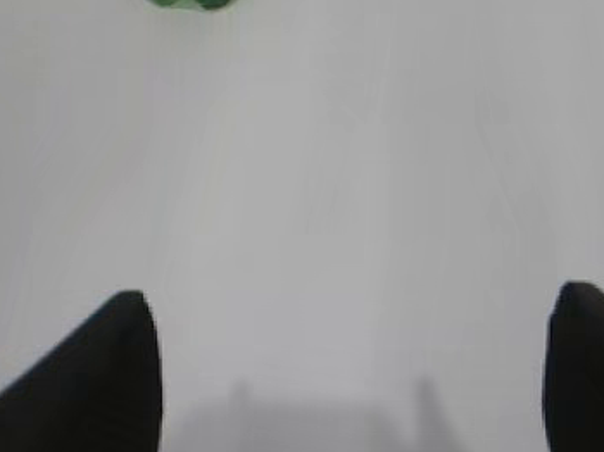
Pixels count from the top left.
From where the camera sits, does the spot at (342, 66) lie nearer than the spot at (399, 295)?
no
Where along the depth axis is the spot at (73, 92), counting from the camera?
roughly 371 mm
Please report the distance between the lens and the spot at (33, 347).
roughly 309 mm
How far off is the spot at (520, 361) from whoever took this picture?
roughly 296 mm
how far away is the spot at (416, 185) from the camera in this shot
roughly 339 mm
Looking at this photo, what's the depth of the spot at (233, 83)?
roughly 371 mm
